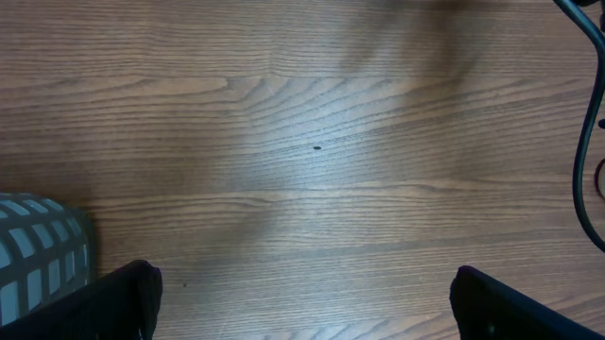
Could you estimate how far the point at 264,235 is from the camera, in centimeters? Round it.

approx. 34 centimeters

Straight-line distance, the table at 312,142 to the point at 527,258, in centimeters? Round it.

approx. 32 centimeters

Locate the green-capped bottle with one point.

not in the image

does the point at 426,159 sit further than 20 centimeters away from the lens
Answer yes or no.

yes

